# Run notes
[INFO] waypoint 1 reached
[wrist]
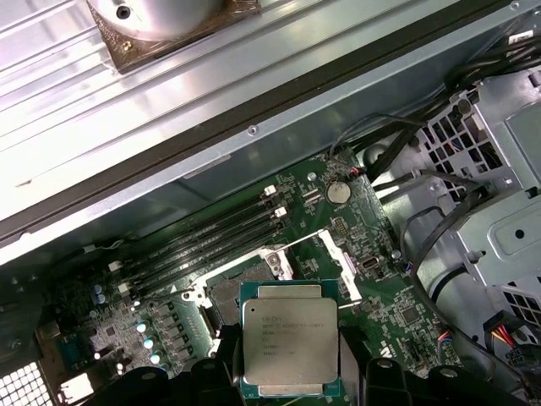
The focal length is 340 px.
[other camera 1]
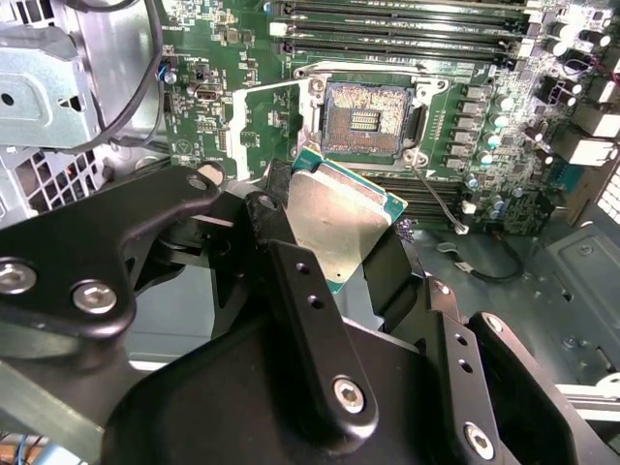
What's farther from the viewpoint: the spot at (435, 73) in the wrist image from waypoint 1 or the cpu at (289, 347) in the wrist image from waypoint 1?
the spot at (435, 73) in the wrist image from waypoint 1

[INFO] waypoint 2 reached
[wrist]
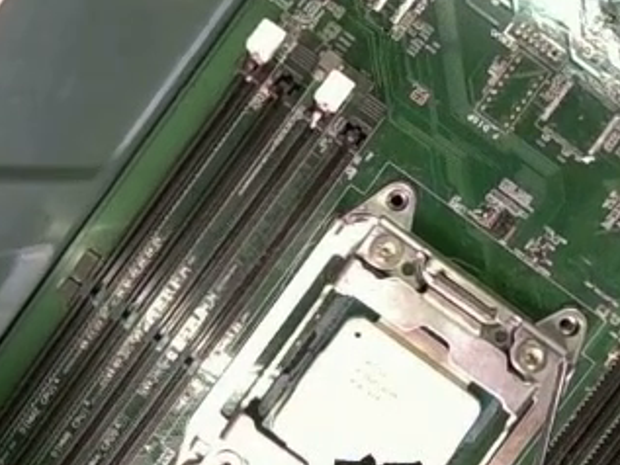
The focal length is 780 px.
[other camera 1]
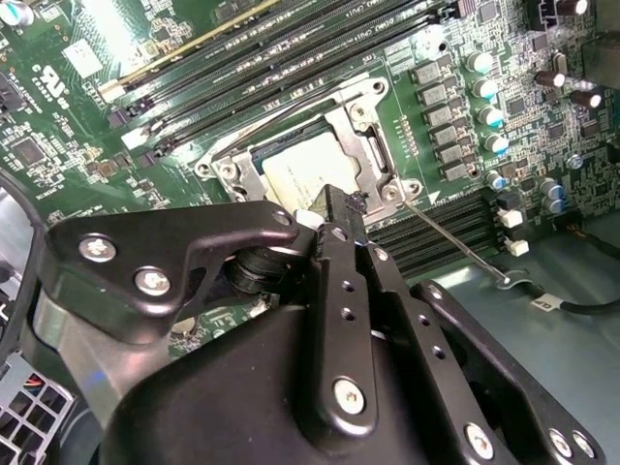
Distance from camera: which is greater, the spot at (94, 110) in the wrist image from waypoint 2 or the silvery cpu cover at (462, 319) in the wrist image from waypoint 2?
the silvery cpu cover at (462, 319) in the wrist image from waypoint 2

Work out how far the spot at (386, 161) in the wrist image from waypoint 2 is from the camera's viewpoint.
20.2 cm

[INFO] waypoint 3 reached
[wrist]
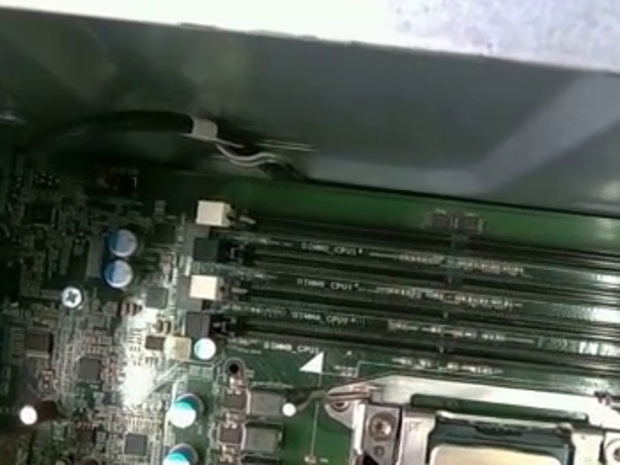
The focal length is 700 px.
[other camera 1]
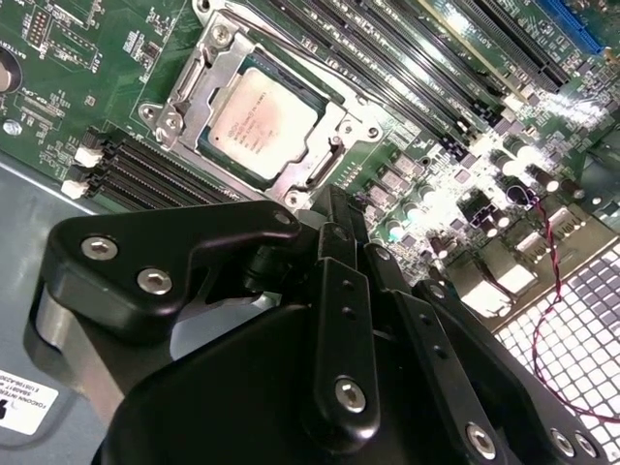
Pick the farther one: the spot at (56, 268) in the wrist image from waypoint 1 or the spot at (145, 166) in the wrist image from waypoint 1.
the spot at (56, 268) in the wrist image from waypoint 1

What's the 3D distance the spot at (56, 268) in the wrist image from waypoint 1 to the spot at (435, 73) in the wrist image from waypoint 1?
30.4 cm

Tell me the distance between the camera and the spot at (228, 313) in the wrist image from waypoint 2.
20.5 cm

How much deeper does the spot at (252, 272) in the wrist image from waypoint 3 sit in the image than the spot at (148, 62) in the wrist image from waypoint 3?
7.7 cm

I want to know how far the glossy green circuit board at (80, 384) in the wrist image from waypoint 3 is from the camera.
20.7 cm

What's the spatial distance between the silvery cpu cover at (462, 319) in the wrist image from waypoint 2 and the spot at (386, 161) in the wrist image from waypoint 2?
4.5 cm

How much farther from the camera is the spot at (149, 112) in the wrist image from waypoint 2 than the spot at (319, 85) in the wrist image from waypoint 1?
4.3 cm

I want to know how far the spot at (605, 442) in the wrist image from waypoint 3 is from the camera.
19.6 cm

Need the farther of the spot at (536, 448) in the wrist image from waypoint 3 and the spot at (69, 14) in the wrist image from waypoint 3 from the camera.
the spot at (536, 448) in the wrist image from waypoint 3

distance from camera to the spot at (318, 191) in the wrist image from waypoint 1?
29.9 cm

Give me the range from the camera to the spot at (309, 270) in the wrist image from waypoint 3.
20.6 cm

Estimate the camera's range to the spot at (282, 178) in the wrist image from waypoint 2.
20.1 cm

